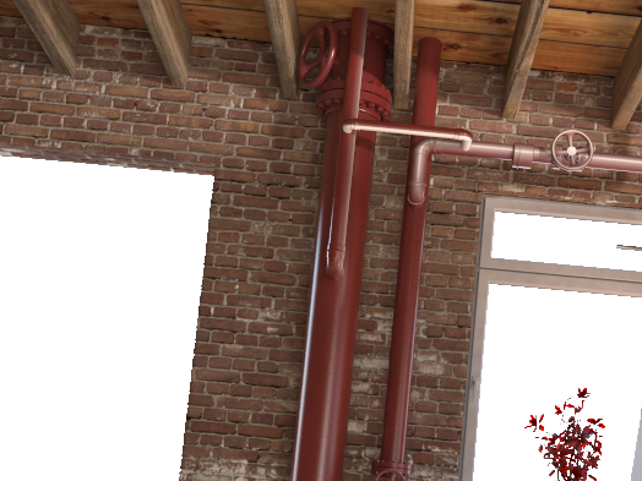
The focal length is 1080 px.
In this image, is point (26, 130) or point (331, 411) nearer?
point (331, 411)

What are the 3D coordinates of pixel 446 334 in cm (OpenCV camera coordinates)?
(65, 48, 558)

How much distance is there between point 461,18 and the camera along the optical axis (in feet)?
18.1

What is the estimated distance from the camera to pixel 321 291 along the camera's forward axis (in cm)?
537

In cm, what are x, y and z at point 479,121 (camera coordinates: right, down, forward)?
(85, -63, 586)

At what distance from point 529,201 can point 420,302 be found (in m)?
0.82

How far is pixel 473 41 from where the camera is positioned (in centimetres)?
571

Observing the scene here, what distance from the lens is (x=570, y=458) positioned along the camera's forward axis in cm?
512

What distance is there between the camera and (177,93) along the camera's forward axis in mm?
5996

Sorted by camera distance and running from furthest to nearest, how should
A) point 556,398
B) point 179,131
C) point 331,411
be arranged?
point 179,131
point 556,398
point 331,411

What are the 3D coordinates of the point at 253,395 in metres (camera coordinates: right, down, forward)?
(-0.35, 0.80, 5.56)

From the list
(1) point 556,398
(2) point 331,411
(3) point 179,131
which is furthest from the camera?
(3) point 179,131

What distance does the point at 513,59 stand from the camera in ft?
17.7

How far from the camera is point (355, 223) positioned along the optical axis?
546 cm

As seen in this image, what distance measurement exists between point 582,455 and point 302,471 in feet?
4.49

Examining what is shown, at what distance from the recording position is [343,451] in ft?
17.2

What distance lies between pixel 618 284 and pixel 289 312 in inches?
68.7

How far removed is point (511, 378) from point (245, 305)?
1.44 m

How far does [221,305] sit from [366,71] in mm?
1398

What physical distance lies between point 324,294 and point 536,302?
3.85 ft

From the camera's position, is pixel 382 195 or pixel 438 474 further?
pixel 382 195

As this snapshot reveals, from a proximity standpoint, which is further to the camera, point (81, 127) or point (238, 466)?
point (81, 127)

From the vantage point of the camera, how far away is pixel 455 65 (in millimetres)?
5954
